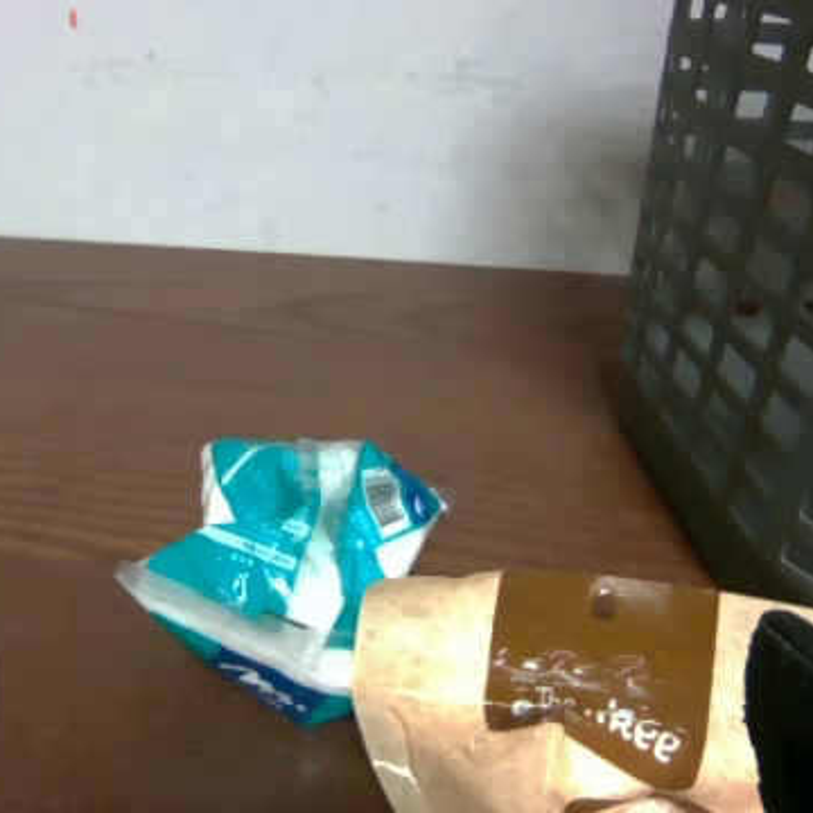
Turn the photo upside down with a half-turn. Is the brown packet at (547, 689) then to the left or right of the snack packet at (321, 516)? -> Left
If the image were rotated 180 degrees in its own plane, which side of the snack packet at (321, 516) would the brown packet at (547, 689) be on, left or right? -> Left
